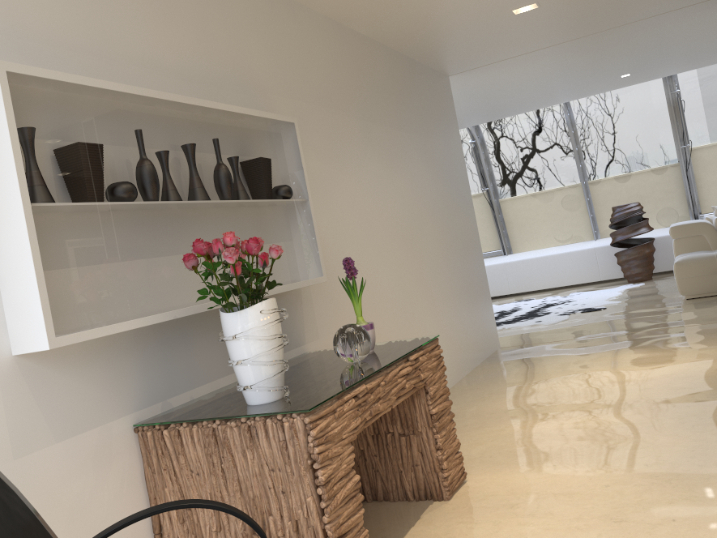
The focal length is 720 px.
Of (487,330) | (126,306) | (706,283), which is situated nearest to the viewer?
(126,306)

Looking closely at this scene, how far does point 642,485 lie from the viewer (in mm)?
3195

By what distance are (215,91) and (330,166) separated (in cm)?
121

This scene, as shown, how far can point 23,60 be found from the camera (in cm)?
252

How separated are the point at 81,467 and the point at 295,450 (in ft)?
2.45

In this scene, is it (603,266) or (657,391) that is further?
(603,266)

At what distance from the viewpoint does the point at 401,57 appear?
6.26 meters

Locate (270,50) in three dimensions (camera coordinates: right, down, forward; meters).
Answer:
(-0.52, -1.27, 4.15)

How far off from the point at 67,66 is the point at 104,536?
68.1 inches

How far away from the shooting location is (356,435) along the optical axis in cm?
266

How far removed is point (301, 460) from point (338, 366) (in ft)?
2.71

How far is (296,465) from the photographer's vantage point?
95.8 inches

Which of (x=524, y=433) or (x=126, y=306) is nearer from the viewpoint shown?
(x=126, y=306)

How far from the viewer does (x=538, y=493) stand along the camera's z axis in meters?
3.34

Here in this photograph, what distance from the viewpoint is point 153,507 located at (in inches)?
78.2

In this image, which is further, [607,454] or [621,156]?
[621,156]

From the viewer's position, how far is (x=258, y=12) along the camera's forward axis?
4.09 m

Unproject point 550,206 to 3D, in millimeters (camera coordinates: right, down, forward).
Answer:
(3348, -1097, 12570)

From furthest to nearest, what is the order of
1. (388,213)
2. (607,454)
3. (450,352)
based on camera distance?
(450,352) > (388,213) > (607,454)

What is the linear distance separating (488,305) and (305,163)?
4.00 m

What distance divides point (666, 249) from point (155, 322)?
1061 centimetres

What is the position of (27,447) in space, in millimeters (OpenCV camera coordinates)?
(-1060, 571, 2295)

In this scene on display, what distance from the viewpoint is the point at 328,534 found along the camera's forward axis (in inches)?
94.7
